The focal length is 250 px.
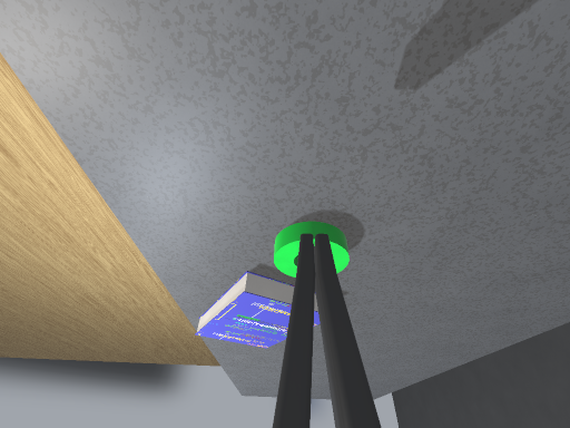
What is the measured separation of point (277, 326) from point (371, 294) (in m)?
0.133

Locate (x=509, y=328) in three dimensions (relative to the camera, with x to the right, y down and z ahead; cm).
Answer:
(35.4, 18.0, 39.9)

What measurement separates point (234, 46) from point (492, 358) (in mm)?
864

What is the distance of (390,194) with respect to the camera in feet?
0.634

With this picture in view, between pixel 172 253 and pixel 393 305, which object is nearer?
pixel 172 253

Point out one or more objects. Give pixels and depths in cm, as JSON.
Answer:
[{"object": "book", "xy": [252, 312], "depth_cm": 31.4}]

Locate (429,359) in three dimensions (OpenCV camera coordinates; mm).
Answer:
(318, 320, 558)

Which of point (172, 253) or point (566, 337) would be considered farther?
point (566, 337)

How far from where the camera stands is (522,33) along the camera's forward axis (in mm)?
116

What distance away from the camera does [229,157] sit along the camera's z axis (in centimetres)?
17.2

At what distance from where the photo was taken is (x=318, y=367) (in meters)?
0.650

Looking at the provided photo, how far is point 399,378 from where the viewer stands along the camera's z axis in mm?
728

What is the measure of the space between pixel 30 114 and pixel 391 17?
1292mm

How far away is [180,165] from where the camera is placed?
0.179 meters

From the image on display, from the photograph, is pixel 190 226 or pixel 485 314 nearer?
pixel 190 226

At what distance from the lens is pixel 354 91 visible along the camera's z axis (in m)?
0.138

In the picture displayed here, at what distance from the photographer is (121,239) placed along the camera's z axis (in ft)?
4.898

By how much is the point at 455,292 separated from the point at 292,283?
203 millimetres
